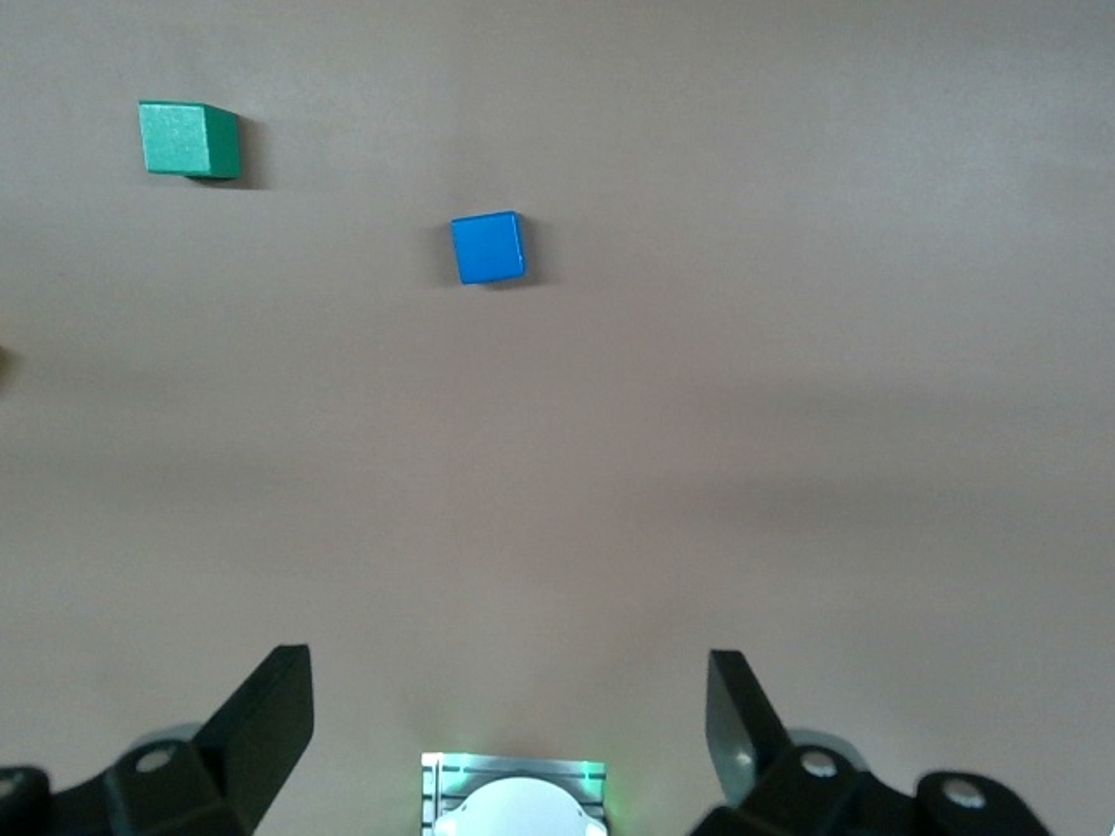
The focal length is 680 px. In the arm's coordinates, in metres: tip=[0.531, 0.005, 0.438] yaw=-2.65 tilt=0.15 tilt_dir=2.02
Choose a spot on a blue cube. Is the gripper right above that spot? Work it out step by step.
Blue cube: at (490, 248)
Spot straight below the gripper: (546, 358)
Gap right in the picture ≈ -0.040 m
Gap up in the picture ≈ 0.095 m
Picture right, in the arm's axes = (cos(yaw), sin(yaw)) = (cos(-2.65), sin(-2.65)) = (-0.882, -0.472)
Picture up, in the arm's axes = (-sin(yaw), cos(yaw)) = (0.472, -0.882)
Move = gap right × picture right + gap up × picture up = -0.040 × (-0.882, -0.472) + 0.095 × (0.472, -0.882) = (0.080, -0.065) m
Goal = tip + move = (0.531, 0.005) + (0.080, -0.065) = (0.611, -0.060) m
Distance to move = √(0.080² + (-0.065)²) = 0.103 m
Lined up (within 0.02 m)? 0.103 ≥ 0.02, so no
